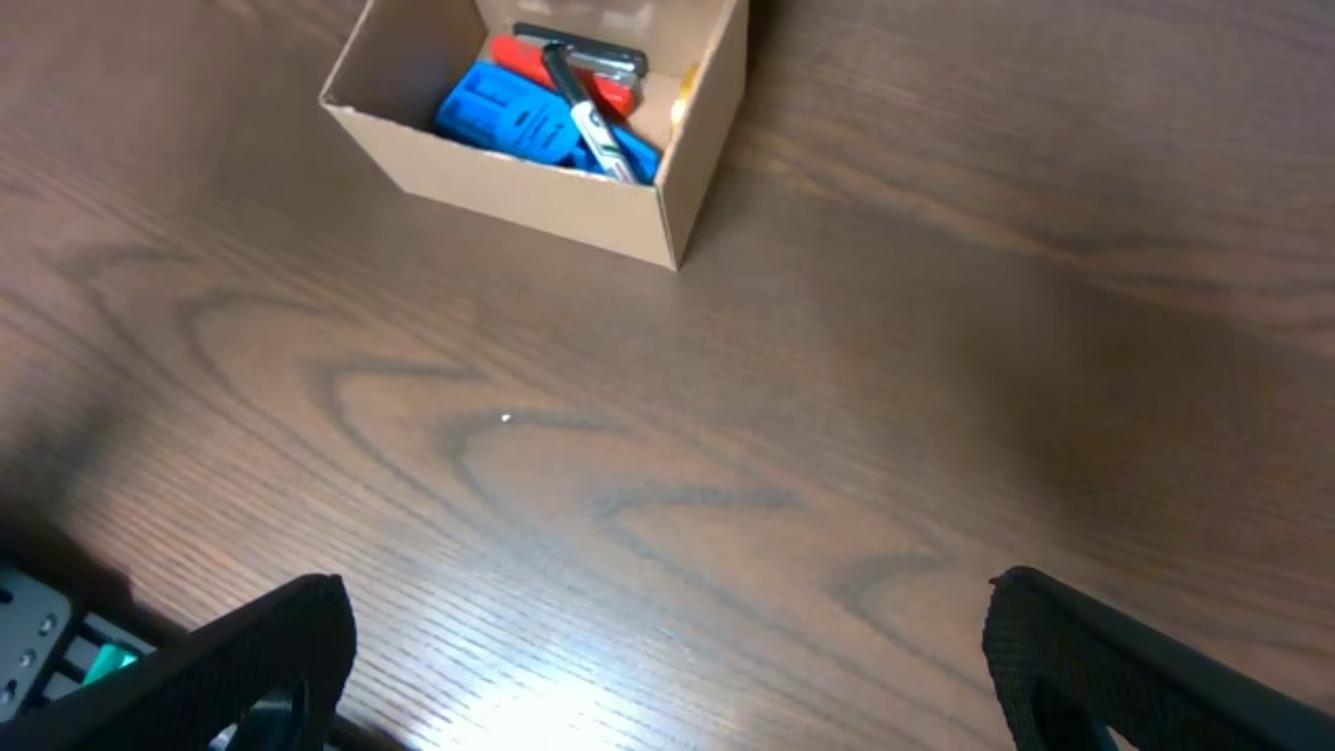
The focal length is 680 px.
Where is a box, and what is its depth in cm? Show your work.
Location: (420, 38)
Opposite edges: (353, 32), (724, 139)
Apparent size = √((724 − 353)² + (139 − 32)²) = 386 px
Real size ≈ 21.1 cm
Depth = focal length × real size ÷ apparent size = 680 × 21.1 ÷ 386 = 37.2 cm
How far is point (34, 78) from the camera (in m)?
0.504
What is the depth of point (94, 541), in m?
0.408
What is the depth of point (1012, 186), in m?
0.405
